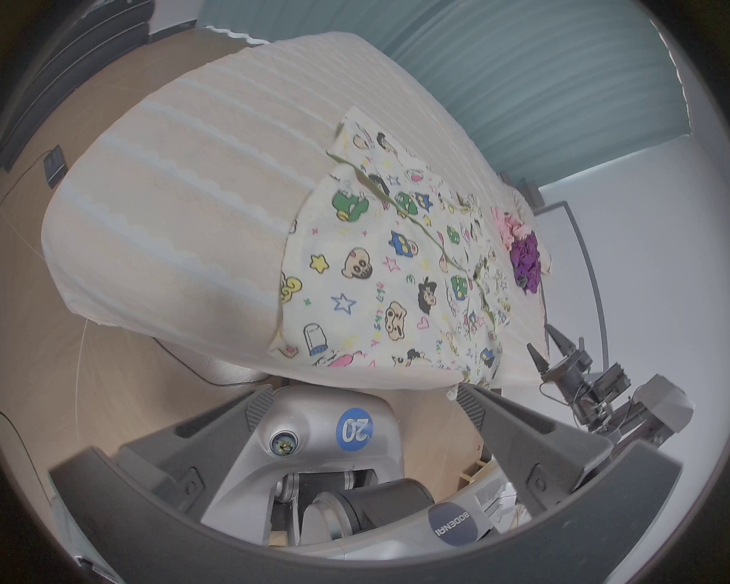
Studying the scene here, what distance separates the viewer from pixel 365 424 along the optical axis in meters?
0.385

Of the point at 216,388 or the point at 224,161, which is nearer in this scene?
the point at 224,161

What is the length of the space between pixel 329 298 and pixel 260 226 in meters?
0.104

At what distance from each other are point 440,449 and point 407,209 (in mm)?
1206

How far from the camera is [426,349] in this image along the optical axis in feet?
0.932

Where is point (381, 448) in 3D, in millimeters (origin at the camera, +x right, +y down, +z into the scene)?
(40, 371, 391)

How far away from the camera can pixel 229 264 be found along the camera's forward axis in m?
0.158

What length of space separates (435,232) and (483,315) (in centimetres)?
22.2

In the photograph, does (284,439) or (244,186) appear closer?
(244,186)

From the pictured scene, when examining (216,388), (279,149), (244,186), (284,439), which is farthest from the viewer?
(216,388)

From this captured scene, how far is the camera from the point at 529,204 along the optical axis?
1.444 meters

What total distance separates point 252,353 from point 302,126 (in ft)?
1.058

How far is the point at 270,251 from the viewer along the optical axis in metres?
0.183

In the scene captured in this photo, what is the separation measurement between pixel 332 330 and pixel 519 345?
776mm

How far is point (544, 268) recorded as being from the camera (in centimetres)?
117.4

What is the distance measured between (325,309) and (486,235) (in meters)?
0.592

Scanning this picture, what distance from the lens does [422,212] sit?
1.138ft

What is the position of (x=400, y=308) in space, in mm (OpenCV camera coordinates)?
(48, 22, 262)

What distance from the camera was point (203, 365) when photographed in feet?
1.441

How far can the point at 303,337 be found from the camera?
0.609 feet

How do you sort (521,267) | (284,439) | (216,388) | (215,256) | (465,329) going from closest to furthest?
(215,256) → (284,439) → (465,329) → (216,388) → (521,267)

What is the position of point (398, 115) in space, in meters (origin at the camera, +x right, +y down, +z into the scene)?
(0.097, -0.508, 0.442)

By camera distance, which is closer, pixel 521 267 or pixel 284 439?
pixel 284 439
